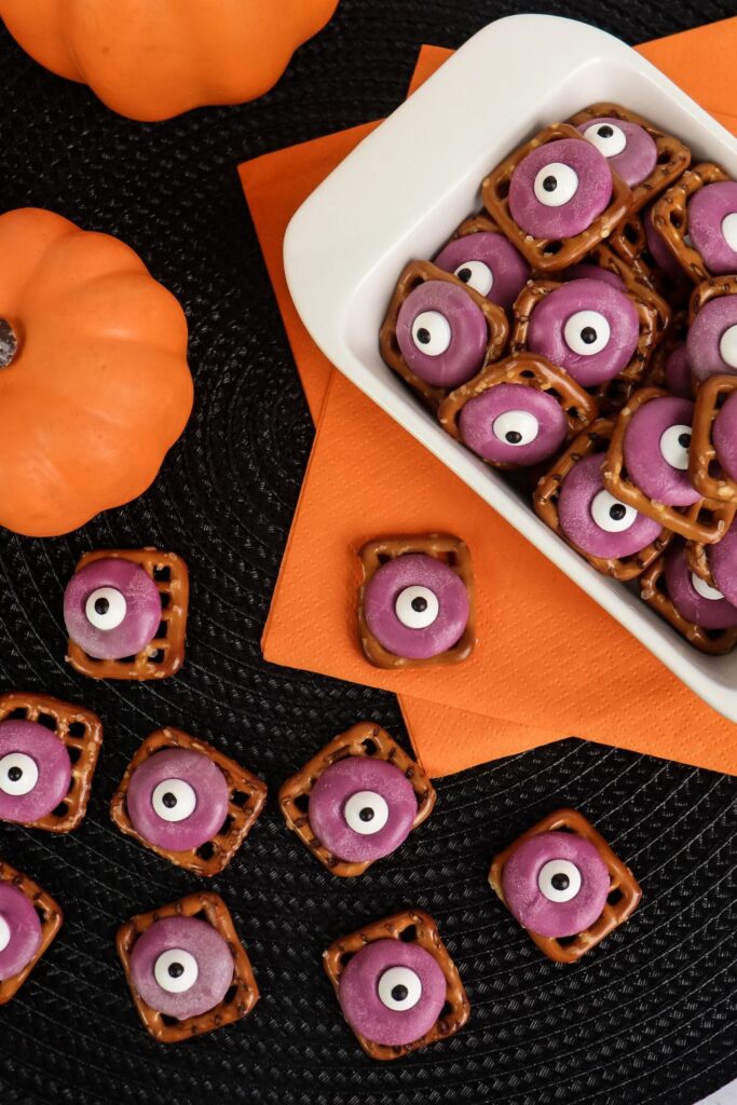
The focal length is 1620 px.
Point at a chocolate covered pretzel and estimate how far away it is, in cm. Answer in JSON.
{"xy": [517, 411], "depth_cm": 38.3}
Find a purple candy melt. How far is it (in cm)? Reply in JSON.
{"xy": [569, 307], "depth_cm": 38.5}
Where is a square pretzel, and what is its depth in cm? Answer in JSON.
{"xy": [553, 494], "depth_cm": 39.4}
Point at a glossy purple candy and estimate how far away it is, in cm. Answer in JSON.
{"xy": [513, 424], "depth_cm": 38.3}
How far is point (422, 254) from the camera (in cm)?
40.3
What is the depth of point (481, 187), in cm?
39.9
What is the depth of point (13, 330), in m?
0.407
